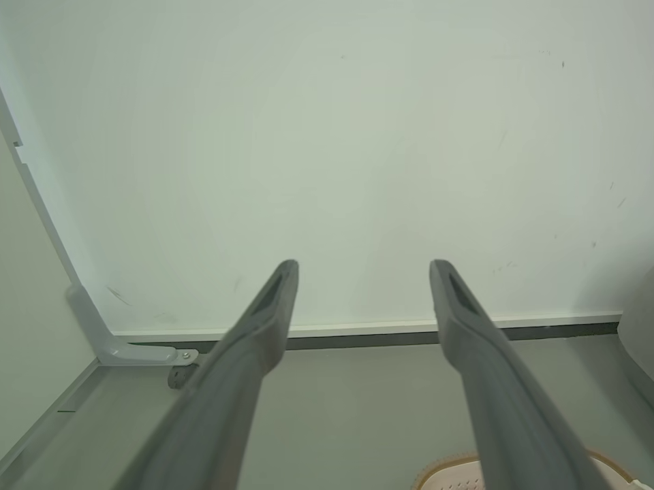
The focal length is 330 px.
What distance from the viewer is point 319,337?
77.3 cm

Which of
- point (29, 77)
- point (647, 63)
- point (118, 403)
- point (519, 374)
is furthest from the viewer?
point (118, 403)

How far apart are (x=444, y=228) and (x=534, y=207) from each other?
177mm

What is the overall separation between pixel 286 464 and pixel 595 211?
0.751 metres

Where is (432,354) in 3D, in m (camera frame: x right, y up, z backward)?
(0.245, -0.256, -0.728)

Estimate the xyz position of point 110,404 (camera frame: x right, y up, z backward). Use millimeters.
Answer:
(-449, -333, -696)

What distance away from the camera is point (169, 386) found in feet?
2.244

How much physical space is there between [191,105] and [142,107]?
0.271ft

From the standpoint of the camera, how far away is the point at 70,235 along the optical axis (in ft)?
2.187

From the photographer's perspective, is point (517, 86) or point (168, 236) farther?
point (168, 236)

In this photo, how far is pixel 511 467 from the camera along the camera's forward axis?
5.6 cm

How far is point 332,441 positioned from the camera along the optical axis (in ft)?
1.904

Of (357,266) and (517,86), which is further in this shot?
(357,266)

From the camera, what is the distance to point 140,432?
2.065 ft

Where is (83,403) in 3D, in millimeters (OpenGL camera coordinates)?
(-510, -332, -702)

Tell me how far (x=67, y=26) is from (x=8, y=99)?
0.512 ft

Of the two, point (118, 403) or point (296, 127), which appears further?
point (118, 403)

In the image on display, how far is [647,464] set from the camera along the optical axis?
452 millimetres

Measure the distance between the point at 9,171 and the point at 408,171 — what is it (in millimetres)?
648

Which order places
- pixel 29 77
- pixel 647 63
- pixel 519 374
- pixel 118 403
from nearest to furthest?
pixel 519 374
pixel 647 63
pixel 29 77
pixel 118 403

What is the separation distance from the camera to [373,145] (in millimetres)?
574

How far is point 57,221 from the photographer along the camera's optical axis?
0.629 m

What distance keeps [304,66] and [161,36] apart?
0.220 meters
